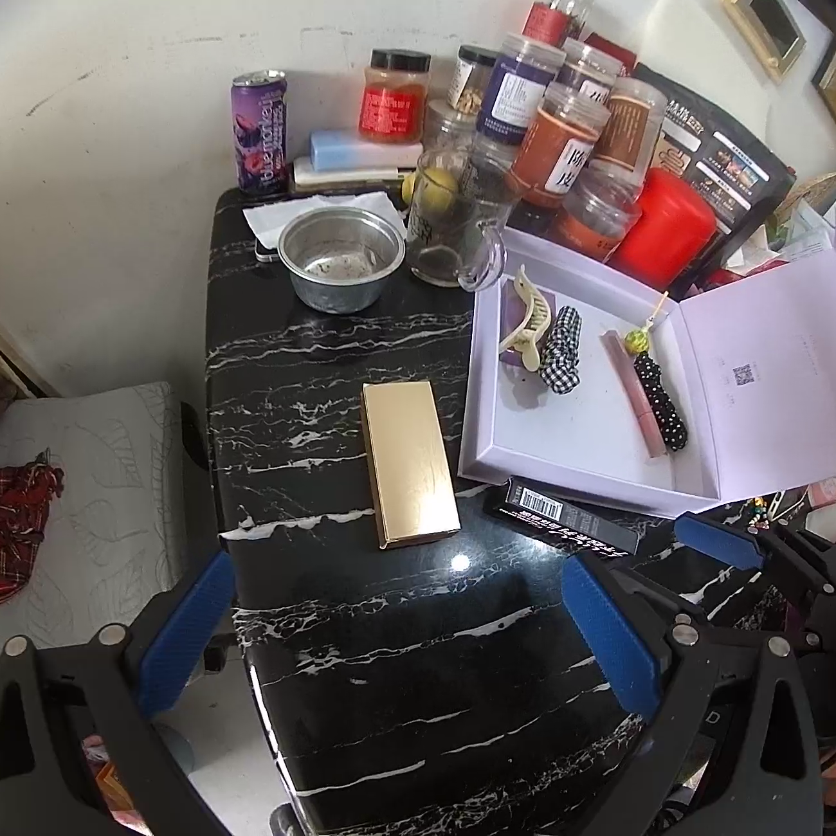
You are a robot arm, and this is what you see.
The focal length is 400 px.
distance from the gold box at (409, 463) to the red canister at (663, 229) (inches)	14.1
distance from the steel bowl at (342, 258) to the open lilac box at (577, 444) (inches)	10.2
distance from the purple can at (262, 132) to the black marble table at (371, 656) (inches)	18.0
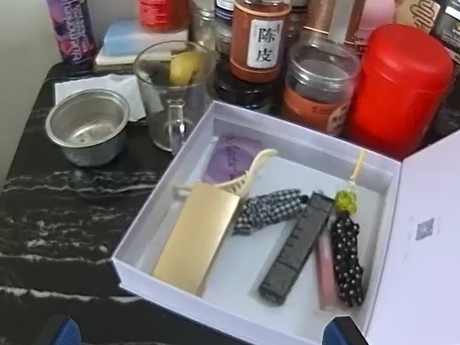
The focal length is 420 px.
distance from the lavender box at (245, 329) to the gold case at (198, 239) (inches)	3.5
